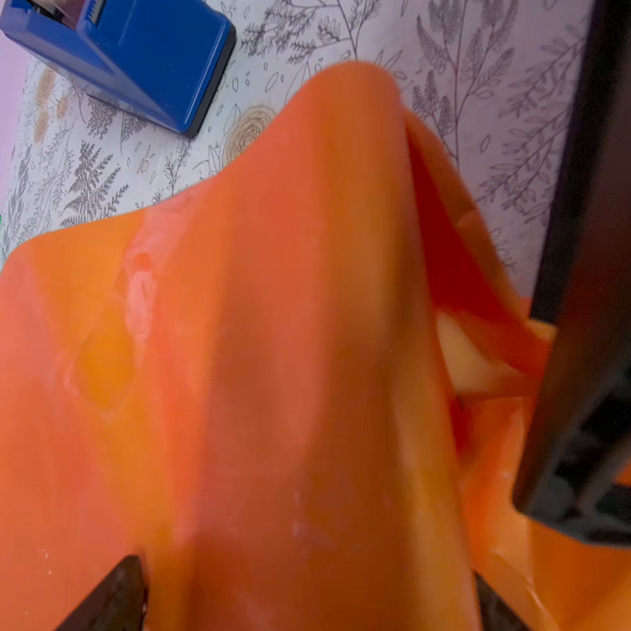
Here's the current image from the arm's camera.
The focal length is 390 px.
### Robot, is the blue tape dispenser located at column 142, row 46 under 5 inches from your finger tips?
No.

